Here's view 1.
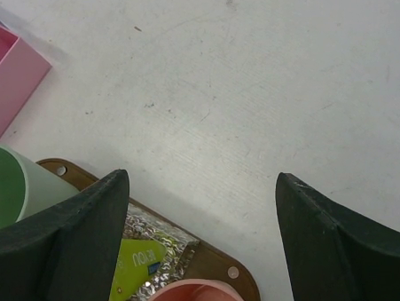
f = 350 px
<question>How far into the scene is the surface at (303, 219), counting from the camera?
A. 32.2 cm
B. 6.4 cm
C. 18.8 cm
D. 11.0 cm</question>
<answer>D.</answer>
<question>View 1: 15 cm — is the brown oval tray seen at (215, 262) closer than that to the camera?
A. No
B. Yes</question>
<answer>A.</answer>
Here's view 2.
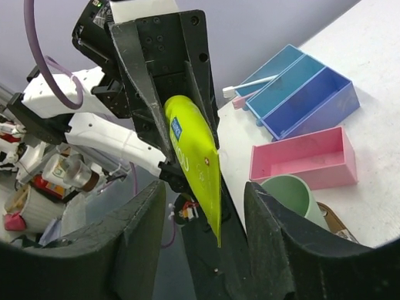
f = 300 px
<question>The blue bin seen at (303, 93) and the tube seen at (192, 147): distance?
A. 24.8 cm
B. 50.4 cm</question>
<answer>B.</answer>
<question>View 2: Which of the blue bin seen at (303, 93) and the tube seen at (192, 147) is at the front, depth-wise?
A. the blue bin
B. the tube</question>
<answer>B.</answer>
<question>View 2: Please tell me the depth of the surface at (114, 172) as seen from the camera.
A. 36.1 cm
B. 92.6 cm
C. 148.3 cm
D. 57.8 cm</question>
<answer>B.</answer>
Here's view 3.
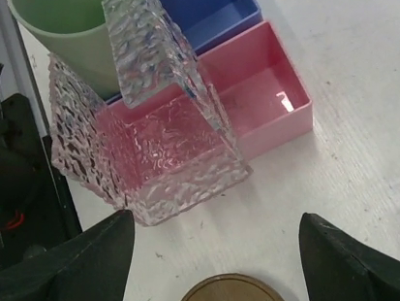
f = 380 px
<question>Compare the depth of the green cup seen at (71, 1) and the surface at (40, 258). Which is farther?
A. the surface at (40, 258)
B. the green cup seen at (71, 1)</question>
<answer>B.</answer>
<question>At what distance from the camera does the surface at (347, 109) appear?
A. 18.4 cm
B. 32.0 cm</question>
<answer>B.</answer>
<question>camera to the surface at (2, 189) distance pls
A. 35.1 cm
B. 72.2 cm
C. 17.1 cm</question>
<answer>A.</answer>
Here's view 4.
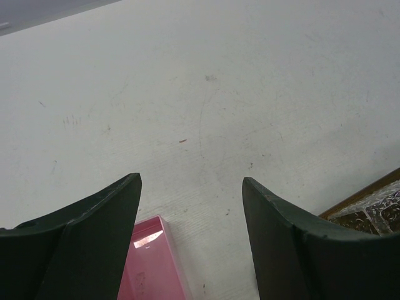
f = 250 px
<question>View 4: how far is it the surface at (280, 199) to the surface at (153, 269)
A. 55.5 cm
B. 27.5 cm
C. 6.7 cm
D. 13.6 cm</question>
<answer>B.</answer>
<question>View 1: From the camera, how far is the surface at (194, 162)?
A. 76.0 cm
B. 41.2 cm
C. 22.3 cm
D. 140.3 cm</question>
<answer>B.</answer>
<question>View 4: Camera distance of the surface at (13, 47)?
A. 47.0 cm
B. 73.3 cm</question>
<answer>A.</answer>
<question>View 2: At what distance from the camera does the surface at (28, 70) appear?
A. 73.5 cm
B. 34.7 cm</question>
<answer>A.</answer>
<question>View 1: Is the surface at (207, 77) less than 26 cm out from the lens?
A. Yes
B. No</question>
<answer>B.</answer>
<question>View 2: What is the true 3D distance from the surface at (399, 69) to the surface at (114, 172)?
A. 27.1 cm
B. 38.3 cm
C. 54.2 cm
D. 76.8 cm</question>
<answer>D.</answer>
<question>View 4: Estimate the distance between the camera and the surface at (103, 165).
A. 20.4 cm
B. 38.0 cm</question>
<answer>B.</answer>
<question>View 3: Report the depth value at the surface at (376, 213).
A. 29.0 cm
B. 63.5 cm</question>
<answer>A.</answer>
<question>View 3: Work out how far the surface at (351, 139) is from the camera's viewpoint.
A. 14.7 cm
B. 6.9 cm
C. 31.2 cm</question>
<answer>C.</answer>
